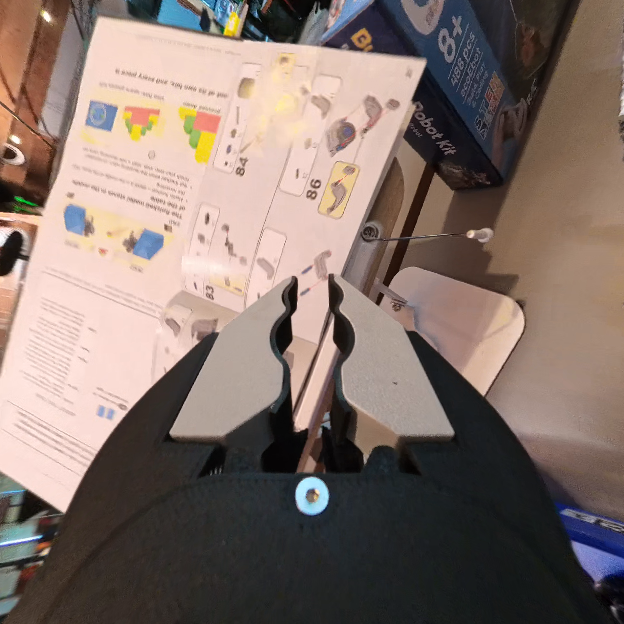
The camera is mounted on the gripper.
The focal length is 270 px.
Note to self: check how much farther the surface at (5,316) is from the camera than the surface at (405,108).
A: 942.1 cm B: 246.8 cm C: 482.2 cm D: 1840.6 cm
C
Quick one: depth of the surface at (360,207)?
A: 18.3 cm B: 38.6 cm
A
For this image, determine the depth of the surface at (363,253).
A: 34.1 cm B: 64.2 cm C: 18.1 cm
C
